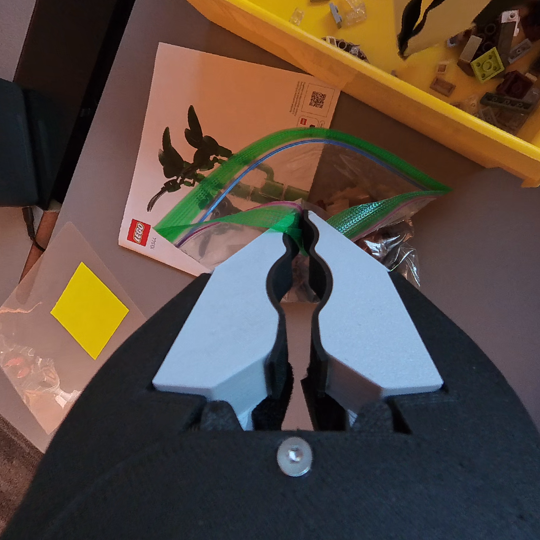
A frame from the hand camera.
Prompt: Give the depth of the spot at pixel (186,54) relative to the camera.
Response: 26.8cm.

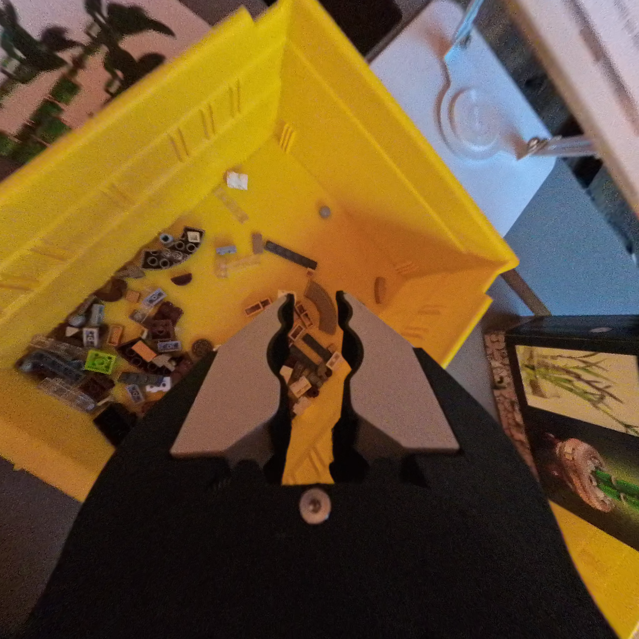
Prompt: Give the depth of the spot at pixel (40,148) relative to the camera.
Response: 19.1cm.

